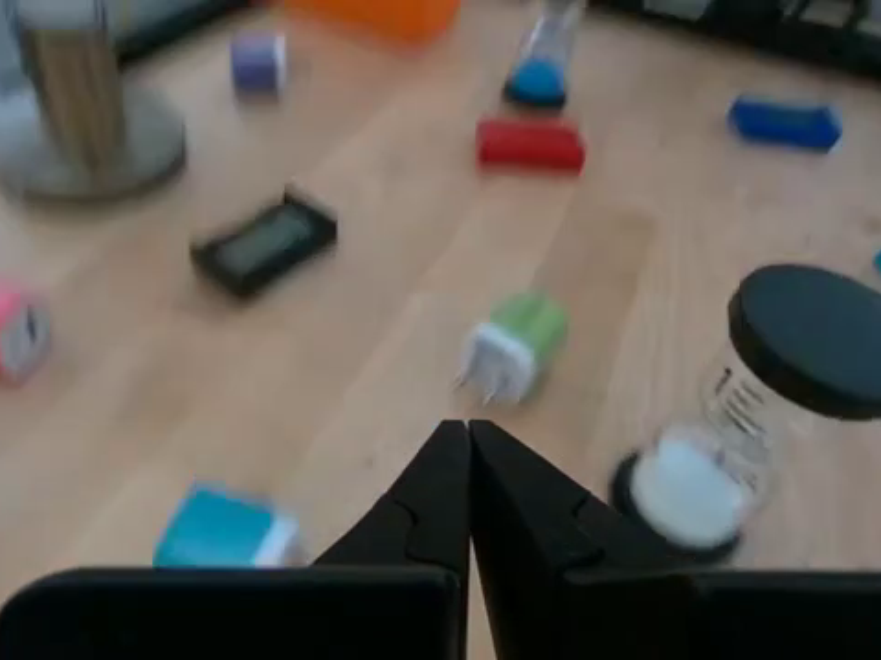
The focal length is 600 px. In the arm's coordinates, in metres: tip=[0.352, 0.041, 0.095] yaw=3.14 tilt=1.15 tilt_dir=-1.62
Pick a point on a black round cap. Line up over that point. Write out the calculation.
Black round cap: at (832, 345)
Spot straight below the gripper: (406, 637)
Gap right in the picture ≈ 0.088 m
Gap up in the picture ≈ 0.030 m
Picture right, in the arm's axes = (cos(yaw), sin(yaw)) = (cos(3.14), sin(3.14)) = (-1.000, 0.002)
Picture up, in the arm's axes = (-sin(yaw), cos(yaw)) = (-0.002, -1.000)
Move = gap right × picture right + gap up × picture up = 0.088 × (-1.000, 0.002) + 0.030 × (-0.002, -1.000) = (-0.088, -0.030) m
New position = tip + move = (0.352, 0.041) + (-0.088, -0.030) = (0.264, 0.011) m
Distance to move = √((-0.088)² + (-0.030)²) = 0.093 m
Lined up before moving (within 0.02 m)? 0.093 ≥ 0.02, so no
